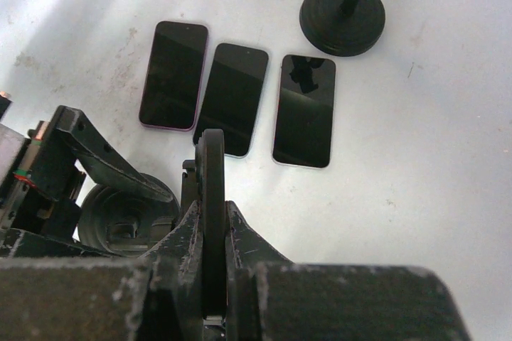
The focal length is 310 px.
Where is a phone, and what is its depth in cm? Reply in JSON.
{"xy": [235, 83], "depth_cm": 38.8}
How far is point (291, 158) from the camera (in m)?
0.369
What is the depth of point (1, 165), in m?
0.161
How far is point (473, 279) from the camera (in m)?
0.347
